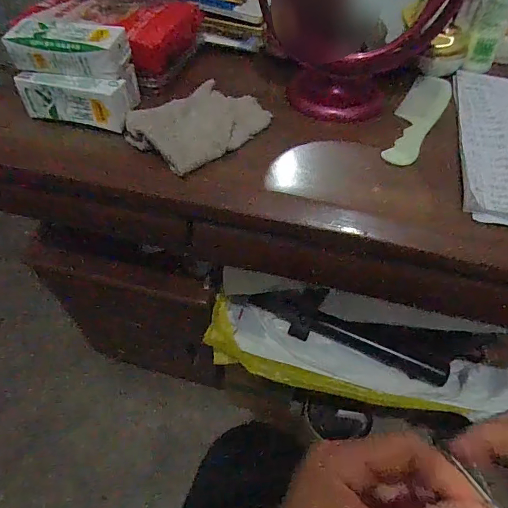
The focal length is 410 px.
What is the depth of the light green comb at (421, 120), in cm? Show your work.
Opposite edges: (439, 78), (389, 163)
Real span ≈ 12.1 cm
Span in pixels = √((439 − 389)² + (163 − 78)²) = 99 px
Depth = focal length × real span / span in pixels = 410 × 12.1 / 99 = 50.1 cm
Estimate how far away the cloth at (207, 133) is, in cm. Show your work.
Opposite edges: (135, 147), (256, 98)
Real span ≈ 14.6 cm
Span in pixels = √((256 − 135)² + (147 − 98)²) = 131 px
Depth = focal length × real span / span in pixels = 410 × 14.6 / 131 = 45.7 cm
